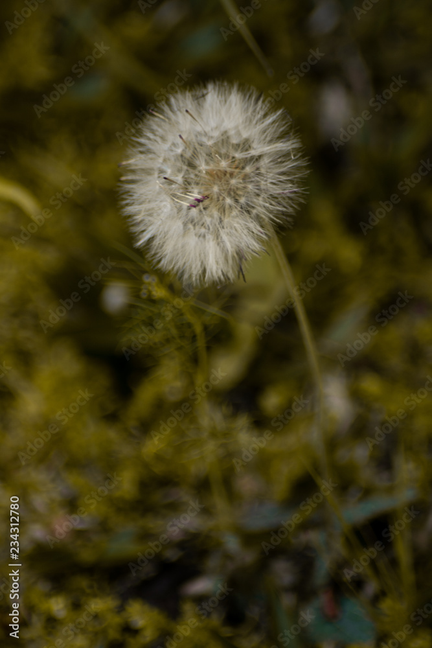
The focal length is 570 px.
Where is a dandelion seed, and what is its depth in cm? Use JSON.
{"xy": [212, 181], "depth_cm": 13.5}
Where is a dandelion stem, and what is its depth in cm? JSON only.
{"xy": [306, 343], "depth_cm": 12.9}
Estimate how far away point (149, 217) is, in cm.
14.1
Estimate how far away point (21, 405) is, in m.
0.201
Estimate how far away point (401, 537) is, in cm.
17.0
